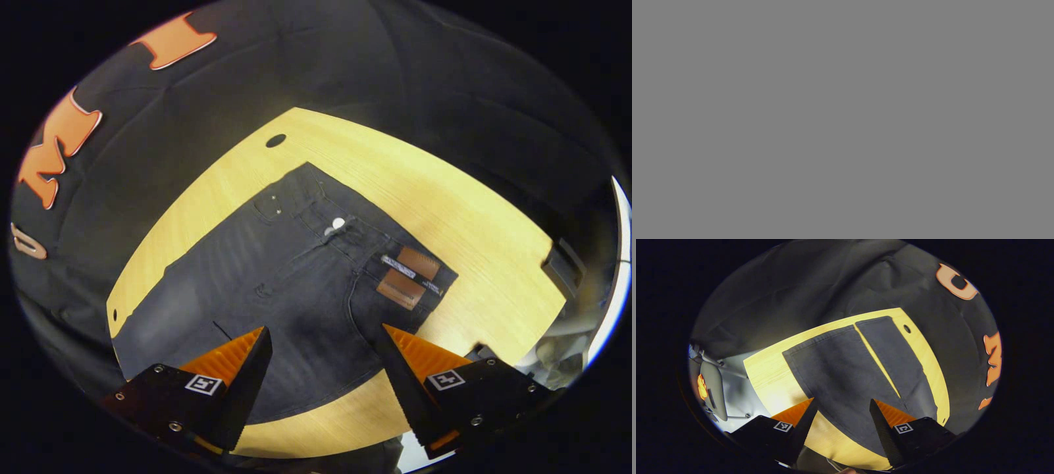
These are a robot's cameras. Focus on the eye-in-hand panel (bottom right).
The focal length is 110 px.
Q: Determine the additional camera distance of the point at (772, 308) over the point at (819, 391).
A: approx. 0.22 m
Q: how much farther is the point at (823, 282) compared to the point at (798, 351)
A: approx. 0.20 m
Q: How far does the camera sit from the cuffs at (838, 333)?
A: approx. 0.29 m
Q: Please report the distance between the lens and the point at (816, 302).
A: approx. 0.60 m
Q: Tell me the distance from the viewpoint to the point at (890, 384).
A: approx. 0.30 m
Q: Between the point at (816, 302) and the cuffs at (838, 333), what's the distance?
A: approx. 0.50 m
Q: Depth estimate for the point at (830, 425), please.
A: approx. 0.20 m
